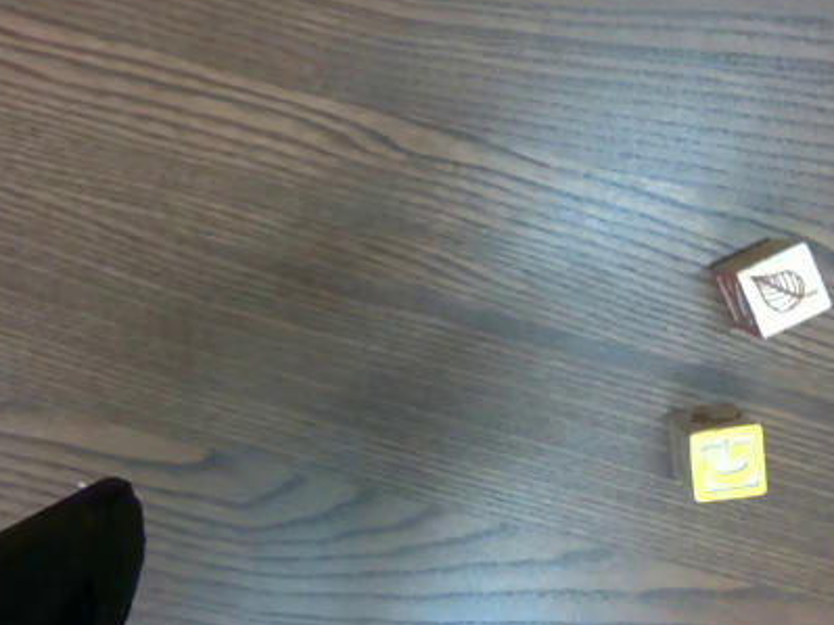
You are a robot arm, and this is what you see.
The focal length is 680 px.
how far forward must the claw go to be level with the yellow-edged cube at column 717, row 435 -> About 14.4 cm, forward only.
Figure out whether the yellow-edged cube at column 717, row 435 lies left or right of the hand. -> Hmm, right.
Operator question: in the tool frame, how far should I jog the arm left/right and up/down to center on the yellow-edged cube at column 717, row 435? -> It's 9.3 cm to the right and 10.2 cm down.
